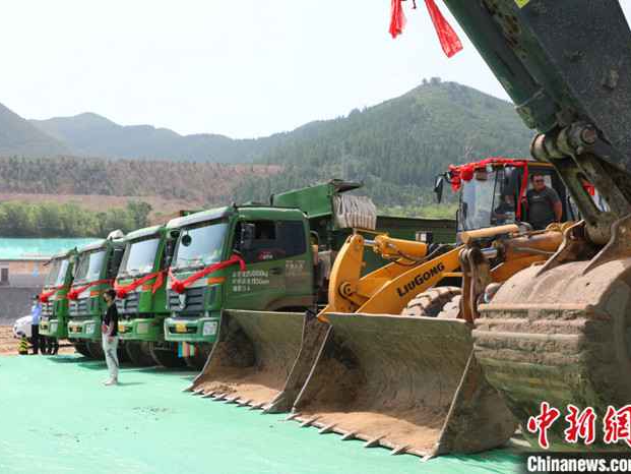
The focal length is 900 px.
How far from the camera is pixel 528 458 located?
4896 millimetres

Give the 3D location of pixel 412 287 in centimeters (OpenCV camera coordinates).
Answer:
(111, 58, 1040)

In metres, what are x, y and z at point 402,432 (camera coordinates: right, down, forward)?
(0.75, 1.67, 7.69)

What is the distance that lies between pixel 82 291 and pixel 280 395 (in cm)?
1118

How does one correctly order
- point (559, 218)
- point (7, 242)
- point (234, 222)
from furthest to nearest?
point (7, 242) → point (234, 222) → point (559, 218)

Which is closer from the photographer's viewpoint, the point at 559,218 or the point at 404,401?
the point at 404,401

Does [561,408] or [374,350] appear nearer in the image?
[561,408]

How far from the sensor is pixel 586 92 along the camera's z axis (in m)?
4.62

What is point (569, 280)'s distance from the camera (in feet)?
14.6

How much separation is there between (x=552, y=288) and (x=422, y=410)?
3.82 metres

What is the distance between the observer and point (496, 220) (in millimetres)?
10876

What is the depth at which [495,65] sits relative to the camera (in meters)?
4.81

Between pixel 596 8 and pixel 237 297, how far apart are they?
33.1 ft

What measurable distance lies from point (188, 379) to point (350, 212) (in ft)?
14.4

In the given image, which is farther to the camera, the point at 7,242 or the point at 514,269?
the point at 7,242

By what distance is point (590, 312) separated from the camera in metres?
4.14

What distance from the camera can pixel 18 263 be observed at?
2296 inches

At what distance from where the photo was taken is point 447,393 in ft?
25.8

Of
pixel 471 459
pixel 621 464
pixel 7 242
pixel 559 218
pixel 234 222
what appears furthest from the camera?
pixel 7 242

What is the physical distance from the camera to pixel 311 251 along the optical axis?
15087 millimetres

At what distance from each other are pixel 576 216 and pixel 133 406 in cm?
579

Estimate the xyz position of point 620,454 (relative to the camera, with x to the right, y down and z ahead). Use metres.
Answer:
(1.43, 1.01, 4.23)

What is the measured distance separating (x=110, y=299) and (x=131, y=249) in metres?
2.54
